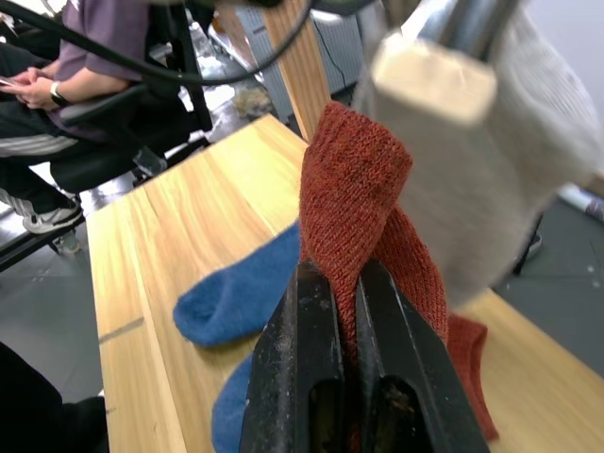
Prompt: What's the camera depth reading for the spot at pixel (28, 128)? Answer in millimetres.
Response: 1105

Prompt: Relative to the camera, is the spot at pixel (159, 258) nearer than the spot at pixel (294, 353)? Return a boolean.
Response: False

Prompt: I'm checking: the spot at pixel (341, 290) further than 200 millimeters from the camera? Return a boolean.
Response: False

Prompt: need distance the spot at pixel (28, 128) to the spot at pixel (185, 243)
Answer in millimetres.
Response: 1046

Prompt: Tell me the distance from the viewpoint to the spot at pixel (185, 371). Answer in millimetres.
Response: 286

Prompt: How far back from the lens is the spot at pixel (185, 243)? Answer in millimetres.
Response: 396

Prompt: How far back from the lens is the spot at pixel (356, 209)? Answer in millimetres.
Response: 78

